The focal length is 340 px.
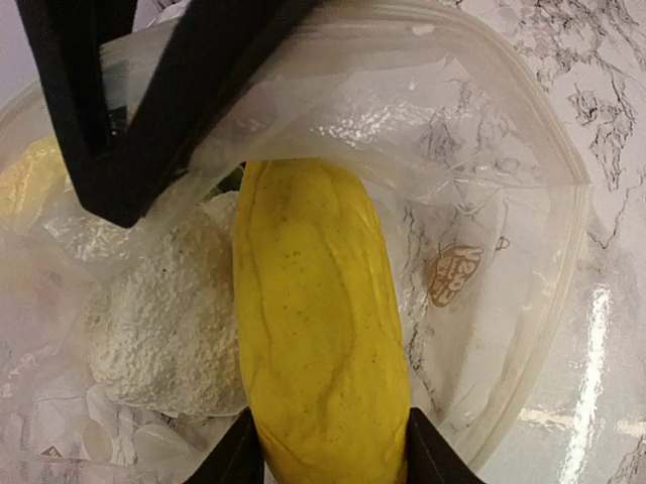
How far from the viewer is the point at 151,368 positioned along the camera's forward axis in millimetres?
98

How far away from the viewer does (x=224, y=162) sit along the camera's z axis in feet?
0.222

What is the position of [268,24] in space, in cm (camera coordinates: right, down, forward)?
(-0.7, -2.6, 3.4)

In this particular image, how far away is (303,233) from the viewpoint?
85 mm

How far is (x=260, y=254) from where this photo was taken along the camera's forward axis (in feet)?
0.277

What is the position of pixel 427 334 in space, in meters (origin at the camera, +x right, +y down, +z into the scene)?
(0.039, 0.034, 0.128)

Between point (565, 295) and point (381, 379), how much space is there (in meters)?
0.093

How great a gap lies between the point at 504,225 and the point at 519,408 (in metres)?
0.076

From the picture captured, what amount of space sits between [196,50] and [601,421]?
0.526 feet

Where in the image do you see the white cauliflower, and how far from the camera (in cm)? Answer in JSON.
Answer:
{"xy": [162, 323], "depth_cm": 9.8}

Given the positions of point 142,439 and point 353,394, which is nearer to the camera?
point 353,394

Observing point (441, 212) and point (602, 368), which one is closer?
point (602, 368)

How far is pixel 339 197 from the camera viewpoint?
0.093 meters

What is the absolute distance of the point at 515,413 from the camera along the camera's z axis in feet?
0.341

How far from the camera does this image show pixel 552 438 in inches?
3.73

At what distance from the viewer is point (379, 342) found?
3.10 inches

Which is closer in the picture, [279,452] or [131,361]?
[279,452]

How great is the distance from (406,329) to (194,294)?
81mm
